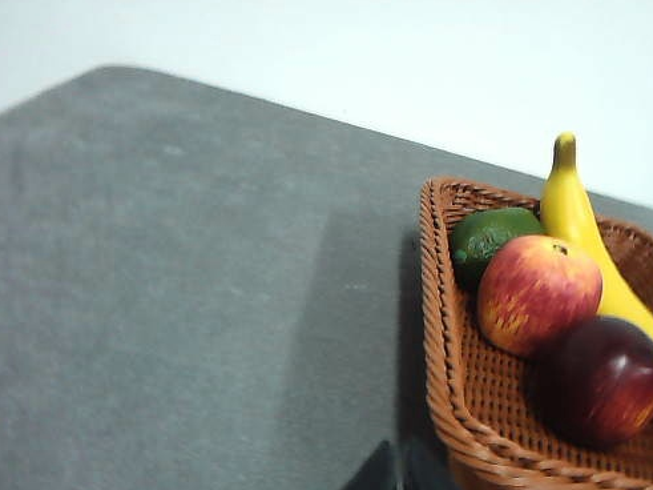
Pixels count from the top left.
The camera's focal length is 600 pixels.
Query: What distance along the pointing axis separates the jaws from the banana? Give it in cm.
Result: 30.7
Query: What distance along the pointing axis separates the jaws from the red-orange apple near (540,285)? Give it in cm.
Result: 21.1
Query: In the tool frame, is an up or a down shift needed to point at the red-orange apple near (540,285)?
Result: down
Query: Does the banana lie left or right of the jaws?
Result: right
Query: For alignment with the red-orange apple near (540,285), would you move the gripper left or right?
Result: right
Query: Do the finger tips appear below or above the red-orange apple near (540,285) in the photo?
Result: below
